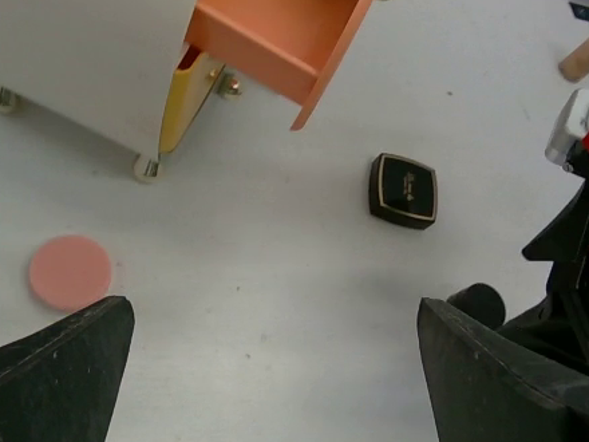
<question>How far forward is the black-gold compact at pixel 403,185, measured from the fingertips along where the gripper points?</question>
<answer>28.9 cm</answer>
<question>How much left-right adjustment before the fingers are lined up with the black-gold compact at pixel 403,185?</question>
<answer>right 11.2 cm</answer>
